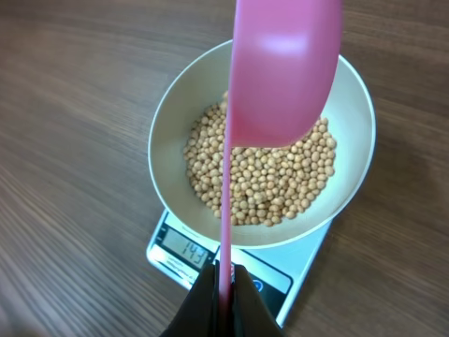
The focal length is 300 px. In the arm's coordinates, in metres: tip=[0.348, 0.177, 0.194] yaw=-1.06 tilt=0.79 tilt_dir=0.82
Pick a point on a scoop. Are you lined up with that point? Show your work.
Scoop: at (287, 29)
Spot straight below the gripper: (288, 271)
Error right in the image ≈ 0.026 m
Error up in the image ≈ 0.069 m
Image right, in the arm's axes = (cos(yaw), sin(yaw)) = (cos(-1.06), sin(-1.06)) = (0.489, -0.872)
Image up, in the arm's axes = (-sin(yaw), cos(yaw)) = (0.872, 0.489)
Move = error right · image right + error up · image up = 0.026 · (0.489, -0.872) + 0.069 · (0.872, 0.489) = (0.073, 0.011) m
New position = tip + move = (0.348, 0.177) + (0.073, 0.011) = (0.421, 0.188) m
Distance to move = √(0.073² + 0.011²) = 0.074 m
Lined up (within 0.02 m)? 0.074 ≥ 0.02, so no
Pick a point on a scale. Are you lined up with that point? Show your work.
Scale: at (181, 251)
Spot straight below the gripper: (288, 271)
Error right in the image ≈ -0.104 m
Error up in the image ≈ 0.018 m
Image right, in the arm's axes = (cos(yaw), sin(yaw)) = (cos(-1.06), sin(-1.06)) = (0.489, -0.872)
Image up, in the arm's axes = (-sin(yaw), cos(yaw)) = (0.872, 0.489)
Move = error right · image right + error up · image up = -0.104 · (0.489, -0.872) + 0.018 · (0.872, 0.489) = (-0.035, 0.099) m
New position = tip + move = (0.348, 0.177) + (-0.035, 0.099) = (0.313, 0.276) m
Distance to move = √((-0.035)² + 0.099²) = 0.105 m
Lined up (within 0.02 m)? 0.105 ≥ 0.02, so no
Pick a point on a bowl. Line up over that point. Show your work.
Bowl: at (195, 90)
Spot straight below the gripper: (288, 271)
Error right in the image ≈ -0.067 m
Error up in the image ≈ 0.154 m
Image right, in the arm's axes = (cos(yaw), sin(yaw)) = (cos(-1.06), sin(-1.06)) = (0.489, -0.872)
Image up, in the arm's axes = (-sin(yaw), cos(yaw)) = (0.872, 0.489)
Move = error right · image right + error up · image up = -0.067 · (0.489, -0.872) + 0.154 · (0.872, 0.489) = (0.102, 0.134) m
New position = tip + move = (0.348, 0.177) + (0.102, 0.134) = (0.450, 0.311) m
Distance to move = √(0.102² + 0.134²) = 0.168 m
Lined up already (within 0.02 m)? 0.168 ≥ 0.02, so no
